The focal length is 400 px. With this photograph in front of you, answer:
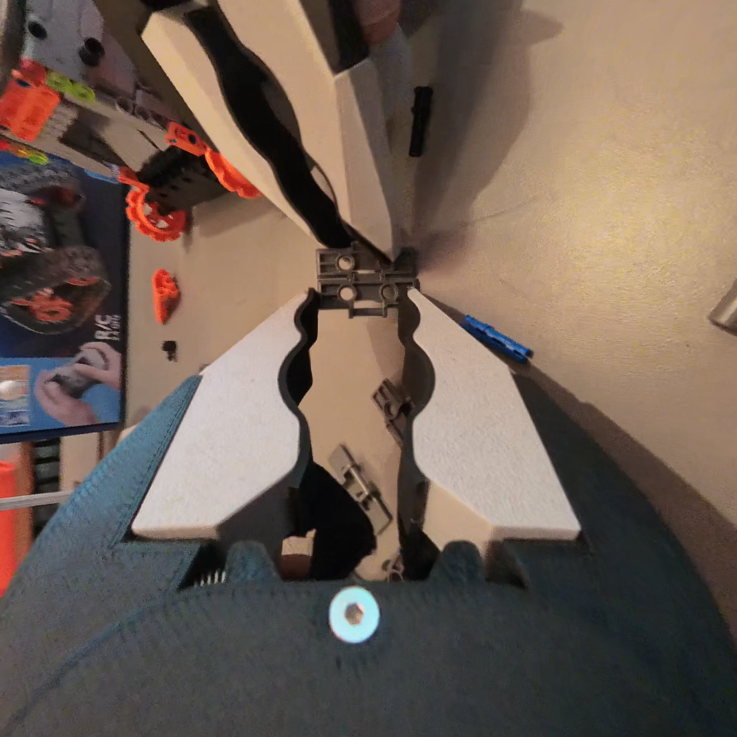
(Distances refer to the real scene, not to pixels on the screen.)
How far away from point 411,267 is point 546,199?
4.9cm

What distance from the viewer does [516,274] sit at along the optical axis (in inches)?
5.10

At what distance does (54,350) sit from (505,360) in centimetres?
36.1

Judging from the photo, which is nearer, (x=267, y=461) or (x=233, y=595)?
(x=233, y=595)

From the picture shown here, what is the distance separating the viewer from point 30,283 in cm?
31.2

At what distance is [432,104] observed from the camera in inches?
5.80

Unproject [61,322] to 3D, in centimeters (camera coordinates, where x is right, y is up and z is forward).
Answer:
(-25.6, 4.0, 32.8)

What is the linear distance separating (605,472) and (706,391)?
0.164 feet

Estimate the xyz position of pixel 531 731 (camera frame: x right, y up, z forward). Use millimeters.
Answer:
(16, -36, 44)

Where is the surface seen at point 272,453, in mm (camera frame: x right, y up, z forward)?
(-18, -15, 76)

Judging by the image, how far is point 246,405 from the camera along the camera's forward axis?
86mm

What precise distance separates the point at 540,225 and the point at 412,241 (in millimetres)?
49

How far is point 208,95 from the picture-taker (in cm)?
12.2

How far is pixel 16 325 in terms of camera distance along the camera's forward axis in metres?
0.31

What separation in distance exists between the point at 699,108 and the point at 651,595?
112 millimetres

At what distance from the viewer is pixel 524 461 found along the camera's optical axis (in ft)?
0.25

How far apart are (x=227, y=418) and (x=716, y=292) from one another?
0.386ft

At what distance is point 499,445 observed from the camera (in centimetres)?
7.8

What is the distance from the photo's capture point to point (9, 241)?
0.30 metres
